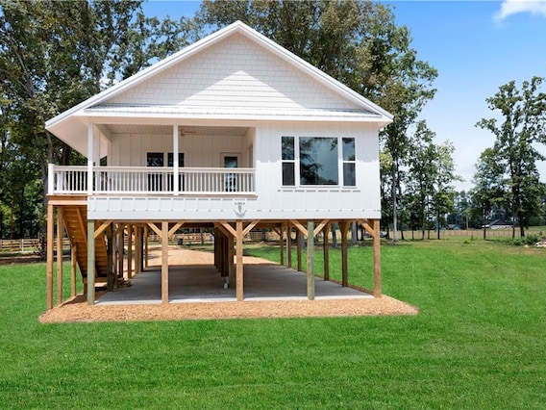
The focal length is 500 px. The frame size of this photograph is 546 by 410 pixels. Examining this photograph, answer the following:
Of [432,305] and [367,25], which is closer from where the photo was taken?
[432,305]

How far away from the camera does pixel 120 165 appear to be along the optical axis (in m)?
17.2

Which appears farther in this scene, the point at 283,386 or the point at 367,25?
the point at 367,25

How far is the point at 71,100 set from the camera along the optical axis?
2985 centimetres

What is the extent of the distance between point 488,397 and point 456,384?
616 millimetres

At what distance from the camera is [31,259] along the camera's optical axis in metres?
34.1

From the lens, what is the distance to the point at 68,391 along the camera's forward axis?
747 cm

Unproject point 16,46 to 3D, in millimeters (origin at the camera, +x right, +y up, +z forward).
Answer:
(-15788, 9746, 30583)

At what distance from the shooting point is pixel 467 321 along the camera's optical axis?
41.9ft

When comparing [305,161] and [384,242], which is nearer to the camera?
[305,161]

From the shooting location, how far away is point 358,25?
1355 inches

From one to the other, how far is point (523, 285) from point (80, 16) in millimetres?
28992

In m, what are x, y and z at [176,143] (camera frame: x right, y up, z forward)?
(-2.82, 1.78, 14.58)

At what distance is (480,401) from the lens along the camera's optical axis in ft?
23.7

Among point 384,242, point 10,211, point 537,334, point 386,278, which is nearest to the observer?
point 537,334

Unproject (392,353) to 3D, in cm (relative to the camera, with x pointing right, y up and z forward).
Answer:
(230, -285, 971)

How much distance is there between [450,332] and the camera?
37.8 feet

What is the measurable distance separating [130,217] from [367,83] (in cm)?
2702

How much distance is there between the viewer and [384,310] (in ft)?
45.1

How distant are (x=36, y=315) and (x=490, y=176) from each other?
171ft

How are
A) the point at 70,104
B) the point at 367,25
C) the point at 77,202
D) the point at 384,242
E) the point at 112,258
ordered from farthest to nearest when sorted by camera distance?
the point at 384,242, the point at 367,25, the point at 70,104, the point at 112,258, the point at 77,202

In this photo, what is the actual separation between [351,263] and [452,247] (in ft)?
50.0

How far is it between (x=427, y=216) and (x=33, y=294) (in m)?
52.7
